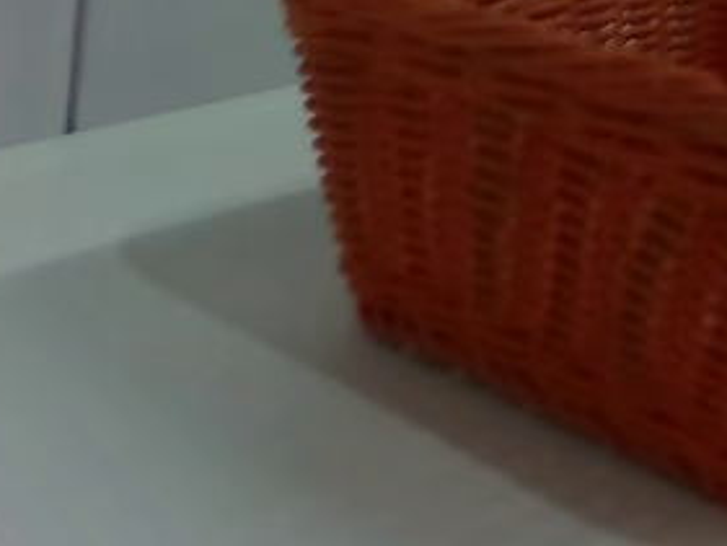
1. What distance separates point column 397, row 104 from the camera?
0.469 meters
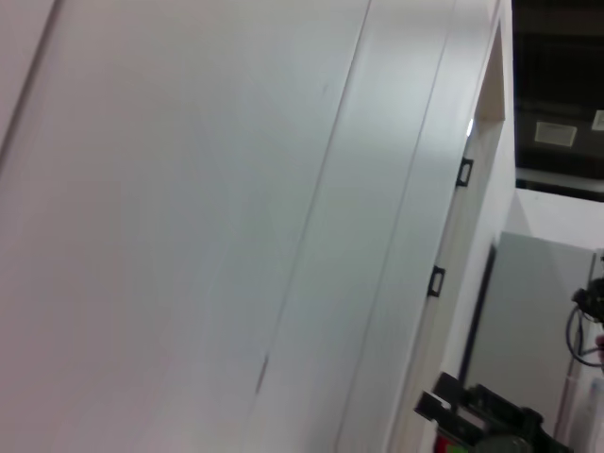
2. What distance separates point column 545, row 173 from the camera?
3.412 meters
